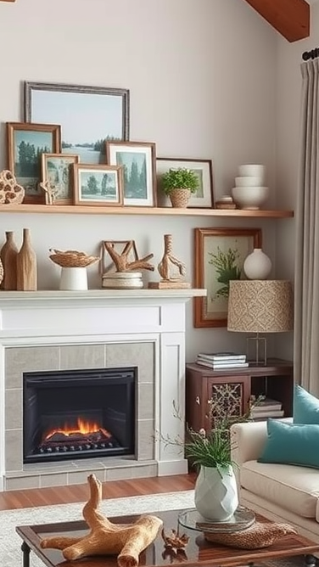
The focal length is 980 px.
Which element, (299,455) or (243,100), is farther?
(243,100)

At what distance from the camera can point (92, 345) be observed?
6.13 metres

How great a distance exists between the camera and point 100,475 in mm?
6145

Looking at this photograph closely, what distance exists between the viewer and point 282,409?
22.0 feet

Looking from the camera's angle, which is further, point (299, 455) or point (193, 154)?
point (193, 154)

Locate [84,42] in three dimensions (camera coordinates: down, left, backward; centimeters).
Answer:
(-153, 48, -633)

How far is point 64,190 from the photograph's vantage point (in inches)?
245

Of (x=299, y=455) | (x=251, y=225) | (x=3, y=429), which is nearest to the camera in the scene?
(x=299, y=455)

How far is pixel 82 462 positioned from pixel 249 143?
247 cm

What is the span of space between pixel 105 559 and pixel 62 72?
143 inches

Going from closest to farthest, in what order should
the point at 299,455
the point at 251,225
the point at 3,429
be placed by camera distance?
the point at 299,455, the point at 3,429, the point at 251,225

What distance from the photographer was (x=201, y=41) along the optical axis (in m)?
6.70

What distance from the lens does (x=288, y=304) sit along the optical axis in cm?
658

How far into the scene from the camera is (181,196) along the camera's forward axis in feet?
20.9

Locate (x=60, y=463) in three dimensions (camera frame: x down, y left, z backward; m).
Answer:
(1.12, 0.62, -6.08)

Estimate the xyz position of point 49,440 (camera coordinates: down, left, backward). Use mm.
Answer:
(991, 692, -6152)

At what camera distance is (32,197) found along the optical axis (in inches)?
242

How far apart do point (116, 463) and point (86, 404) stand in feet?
1.39

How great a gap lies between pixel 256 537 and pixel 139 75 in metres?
3.73

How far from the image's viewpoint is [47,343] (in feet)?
19.6

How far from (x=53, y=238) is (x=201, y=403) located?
1.41 meters

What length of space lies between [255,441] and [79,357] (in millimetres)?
1591
